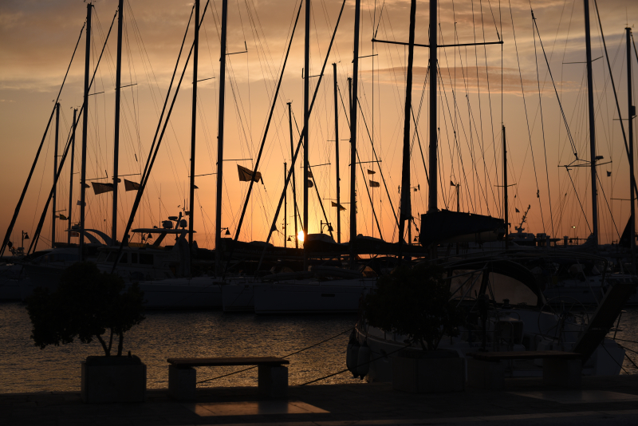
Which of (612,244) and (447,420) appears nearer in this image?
(447,420)

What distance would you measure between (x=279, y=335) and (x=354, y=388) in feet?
62.5

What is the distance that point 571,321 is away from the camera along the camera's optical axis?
16406 millimetres

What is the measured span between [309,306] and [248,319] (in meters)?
3.52

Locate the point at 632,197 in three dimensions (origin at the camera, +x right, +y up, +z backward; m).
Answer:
(22.10, 1.09, -46.09)

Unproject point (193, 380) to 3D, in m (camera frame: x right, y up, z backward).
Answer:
(-1.91, -2.54, -9.96)

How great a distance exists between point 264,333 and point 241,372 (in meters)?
10.4

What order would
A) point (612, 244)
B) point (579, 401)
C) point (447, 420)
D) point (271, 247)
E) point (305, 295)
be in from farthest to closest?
point (612, 244) > point (271, 247) > point (305, 295) > point (579, 401) > point (447, 420)

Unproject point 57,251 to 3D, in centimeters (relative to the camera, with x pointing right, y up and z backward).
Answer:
(-2141, -317, -5366)

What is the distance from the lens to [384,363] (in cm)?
1545

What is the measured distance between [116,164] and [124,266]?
7.05 meters

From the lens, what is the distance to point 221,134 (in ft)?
132

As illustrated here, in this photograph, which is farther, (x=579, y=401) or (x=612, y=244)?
(x=612, y=244)

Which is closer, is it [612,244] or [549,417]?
[549,417]

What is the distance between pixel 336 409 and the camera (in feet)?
30.6

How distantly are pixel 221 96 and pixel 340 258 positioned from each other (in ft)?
42.3

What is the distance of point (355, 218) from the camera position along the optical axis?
38062 mm

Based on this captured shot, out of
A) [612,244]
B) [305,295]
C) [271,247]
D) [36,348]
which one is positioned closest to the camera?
[36,348]

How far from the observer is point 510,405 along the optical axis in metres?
9.52

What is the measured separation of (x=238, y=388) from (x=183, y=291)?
30152 mm

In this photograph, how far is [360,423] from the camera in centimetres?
803

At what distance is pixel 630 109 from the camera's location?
1875 inches

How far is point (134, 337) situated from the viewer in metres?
29.2
